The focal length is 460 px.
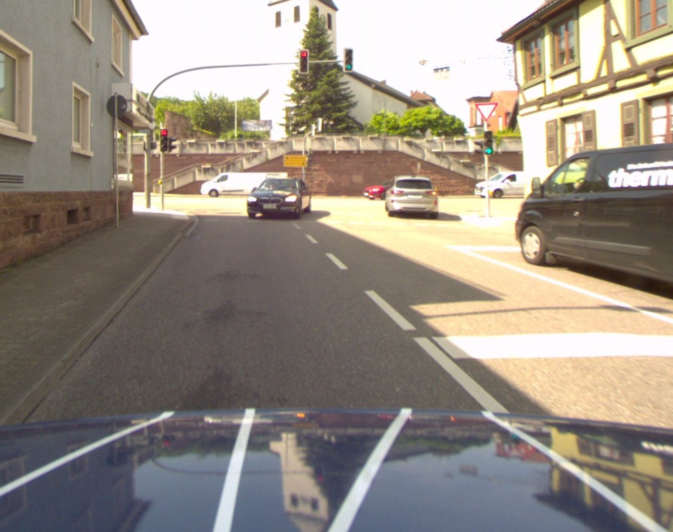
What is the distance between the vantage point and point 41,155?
23.0 feet

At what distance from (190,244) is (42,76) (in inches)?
197

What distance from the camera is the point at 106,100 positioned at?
1003 cm

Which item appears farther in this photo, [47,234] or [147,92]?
[147,92]

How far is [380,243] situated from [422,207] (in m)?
6.40

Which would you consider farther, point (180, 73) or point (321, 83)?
point (321, 83)

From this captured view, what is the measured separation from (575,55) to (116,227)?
13.4 meters

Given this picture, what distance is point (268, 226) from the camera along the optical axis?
14.5 metres

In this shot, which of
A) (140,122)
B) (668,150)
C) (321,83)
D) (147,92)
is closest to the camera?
(668,150)

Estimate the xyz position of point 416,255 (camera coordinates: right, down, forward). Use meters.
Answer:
(1.47, -0.27, 9.88)

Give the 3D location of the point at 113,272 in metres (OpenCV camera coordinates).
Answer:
(-3.58, 0.14, 6.97)

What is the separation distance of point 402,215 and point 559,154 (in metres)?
4.89

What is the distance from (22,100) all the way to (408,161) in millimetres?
37223

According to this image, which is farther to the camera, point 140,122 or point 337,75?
point 337,75

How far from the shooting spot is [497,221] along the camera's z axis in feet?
57.9

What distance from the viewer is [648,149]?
38.7 ft

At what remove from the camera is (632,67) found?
11.6 metres

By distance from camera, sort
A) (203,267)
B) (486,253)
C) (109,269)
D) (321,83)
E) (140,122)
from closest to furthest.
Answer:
(109,269) → (203,267) → (486,253) → (140,122) → (321,83)

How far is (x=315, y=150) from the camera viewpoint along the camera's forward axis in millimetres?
39410

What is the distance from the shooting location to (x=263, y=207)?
637 inches

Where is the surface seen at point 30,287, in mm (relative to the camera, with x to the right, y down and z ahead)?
(-4146, 344, 5722)

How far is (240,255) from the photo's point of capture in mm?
9273

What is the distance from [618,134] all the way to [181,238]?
11076 mm
